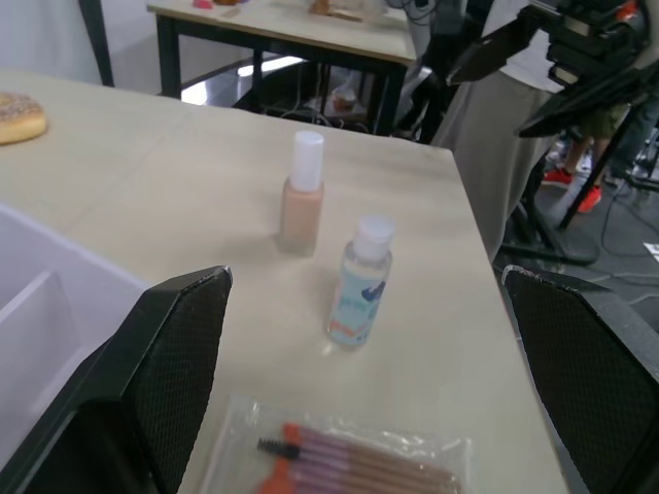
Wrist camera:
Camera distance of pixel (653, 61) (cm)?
25.2 cm.

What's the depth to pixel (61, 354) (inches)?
9.2 in.

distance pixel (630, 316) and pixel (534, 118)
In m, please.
0.237 m.

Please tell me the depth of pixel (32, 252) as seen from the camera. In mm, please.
201 mm.

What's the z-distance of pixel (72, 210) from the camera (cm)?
39.1 cm.

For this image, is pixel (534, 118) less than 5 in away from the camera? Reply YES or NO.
NO.

